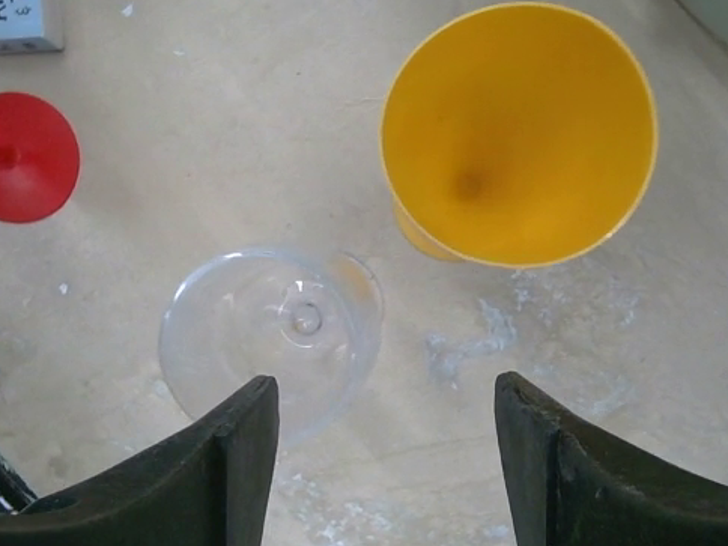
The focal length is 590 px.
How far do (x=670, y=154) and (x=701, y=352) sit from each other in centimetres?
11.9

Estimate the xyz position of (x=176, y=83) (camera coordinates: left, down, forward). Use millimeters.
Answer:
(108, -109, 352)

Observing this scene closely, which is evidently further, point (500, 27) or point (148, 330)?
point (148, 330)

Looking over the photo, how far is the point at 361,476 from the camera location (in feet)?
1.149

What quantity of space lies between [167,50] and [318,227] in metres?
0.133

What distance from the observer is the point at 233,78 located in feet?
1.150

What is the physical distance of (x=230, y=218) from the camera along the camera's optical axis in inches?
13.83

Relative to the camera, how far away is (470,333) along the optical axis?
13.66 inches

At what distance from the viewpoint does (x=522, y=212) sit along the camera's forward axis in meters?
0.255

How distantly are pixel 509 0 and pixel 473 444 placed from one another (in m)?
0.259

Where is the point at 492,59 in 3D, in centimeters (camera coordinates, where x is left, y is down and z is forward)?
(-4.4, -7.3, 20.6)

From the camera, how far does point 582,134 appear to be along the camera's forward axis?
0.219 metres

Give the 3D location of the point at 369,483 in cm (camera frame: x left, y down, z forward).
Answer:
(-0.3, 12.8, 35.0)

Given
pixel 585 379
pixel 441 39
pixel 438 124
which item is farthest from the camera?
pixel 585 379

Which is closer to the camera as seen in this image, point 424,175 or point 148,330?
point 424,175

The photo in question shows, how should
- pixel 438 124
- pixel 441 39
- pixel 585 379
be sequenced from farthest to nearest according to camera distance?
pixel 585 379, pixel 438 124, pixel 441 39

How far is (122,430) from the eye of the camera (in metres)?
0.355

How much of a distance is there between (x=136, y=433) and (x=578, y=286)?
0.916 feet

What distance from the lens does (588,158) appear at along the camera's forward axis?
0.713 ft

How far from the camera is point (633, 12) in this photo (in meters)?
0.341

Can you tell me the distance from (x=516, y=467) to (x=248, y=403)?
0.182 feet

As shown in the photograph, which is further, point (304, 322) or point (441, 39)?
point (304, 322)

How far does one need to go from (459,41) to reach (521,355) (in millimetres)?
208
